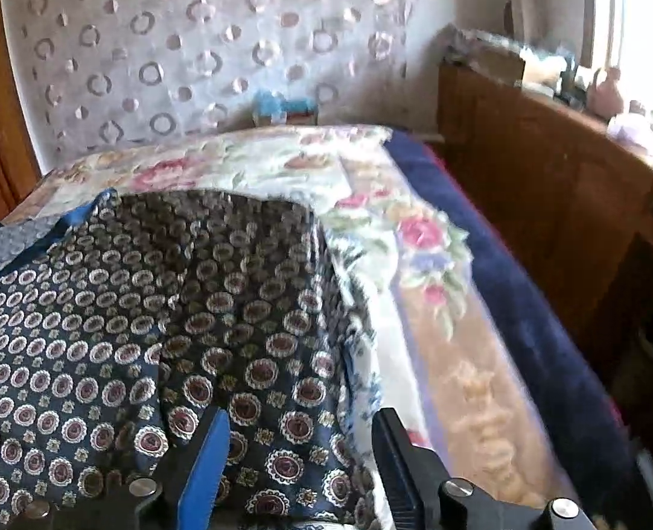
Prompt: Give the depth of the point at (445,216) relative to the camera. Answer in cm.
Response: ~94.5 centimeters

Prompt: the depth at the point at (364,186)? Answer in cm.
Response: ~106.3 centimeters

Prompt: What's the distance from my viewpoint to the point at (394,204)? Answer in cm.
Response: ~98.0 centimeters

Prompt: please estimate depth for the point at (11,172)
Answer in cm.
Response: ~112.3 centimeters

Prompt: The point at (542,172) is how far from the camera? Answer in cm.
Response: ~127.5 centimeters

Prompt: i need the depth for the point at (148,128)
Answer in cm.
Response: ~203.4 centimeters

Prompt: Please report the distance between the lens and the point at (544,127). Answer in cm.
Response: ~121.8 centimeters

